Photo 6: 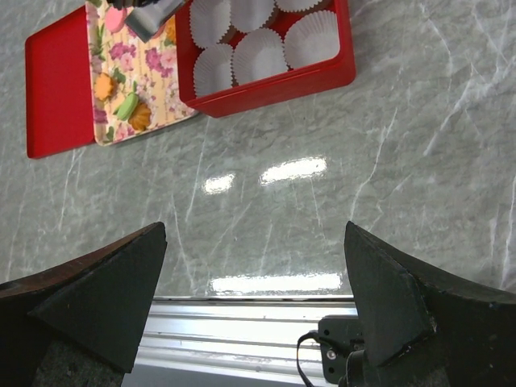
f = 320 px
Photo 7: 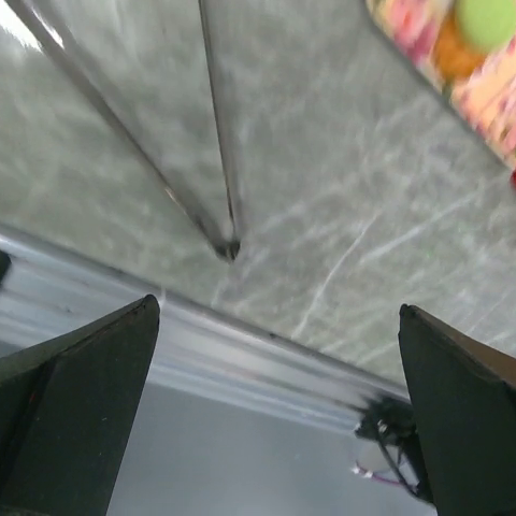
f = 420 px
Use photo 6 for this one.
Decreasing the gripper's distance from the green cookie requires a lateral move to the left.
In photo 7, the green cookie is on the right.
